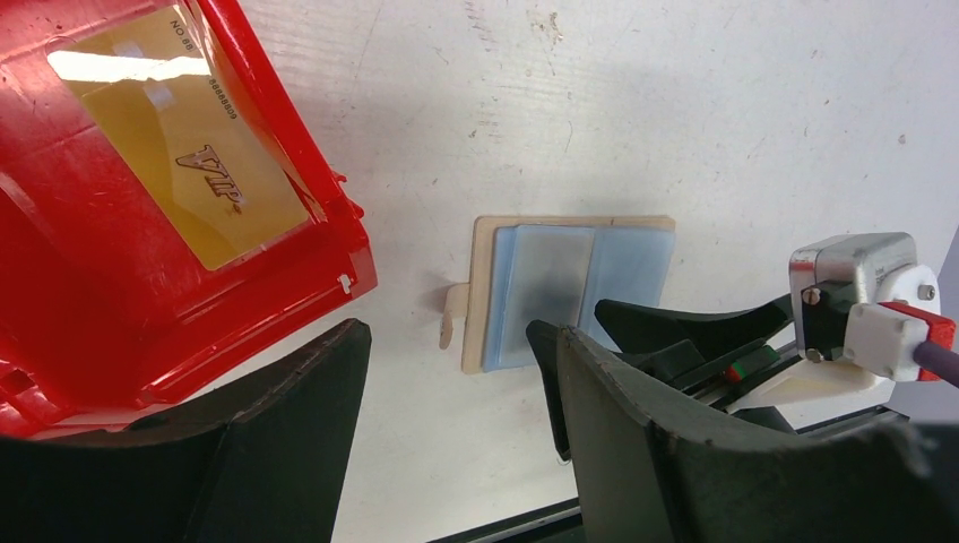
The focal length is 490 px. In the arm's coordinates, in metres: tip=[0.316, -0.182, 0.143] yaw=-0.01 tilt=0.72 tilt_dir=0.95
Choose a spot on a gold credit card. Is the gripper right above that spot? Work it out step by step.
Gold credit card: at (135, 70)
Spot straight below the gripper: (359, 239)
Offset right in the image ≈ -0.088 m
Offset up in the image ≈ 0.080 m
Image right, in the arm's axes = (cos(yaw), sin(yaw)) = (cos(-0.01), sin(-0.01)) = (1.000, -0.010)
Image up, in the arm's axes = (-sin(yaw), cos(yaw)) = (0.010, 1.000)
Move = offset right × image right + offset up × image up = -0.088 × (1.000, -0.010) + 0.080 × (0.010, 1.000) = (-0.087, 0.081) m
Target = tip + move = (0.316, -0.182) + (-0.087, 0.081) = (0.229, -0.101) m
Distance to move = √((-0.087)² + 0.081²) = 0.119 m
Lined up (within 0.02 m)? 0.119 ≥ 0.02, so no
